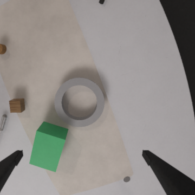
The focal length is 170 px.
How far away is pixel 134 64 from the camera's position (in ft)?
1.259

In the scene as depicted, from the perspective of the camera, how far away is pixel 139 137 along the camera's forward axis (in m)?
0.416

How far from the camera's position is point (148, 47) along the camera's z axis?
37.9 centimetres

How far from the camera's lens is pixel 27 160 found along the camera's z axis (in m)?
0.409

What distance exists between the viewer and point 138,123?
40.9 centimetres

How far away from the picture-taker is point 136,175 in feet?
1.429

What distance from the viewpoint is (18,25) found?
0.349 m

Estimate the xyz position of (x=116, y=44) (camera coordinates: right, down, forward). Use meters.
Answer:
(0.044, -0.118, 0.374)

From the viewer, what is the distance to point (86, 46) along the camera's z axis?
1.213 feet

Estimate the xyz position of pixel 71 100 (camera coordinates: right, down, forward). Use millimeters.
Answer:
(-58, 8, 388)

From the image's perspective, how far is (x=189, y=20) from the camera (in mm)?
994

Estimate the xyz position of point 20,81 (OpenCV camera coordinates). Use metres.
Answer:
(-0.176, -0.037, 0.373)
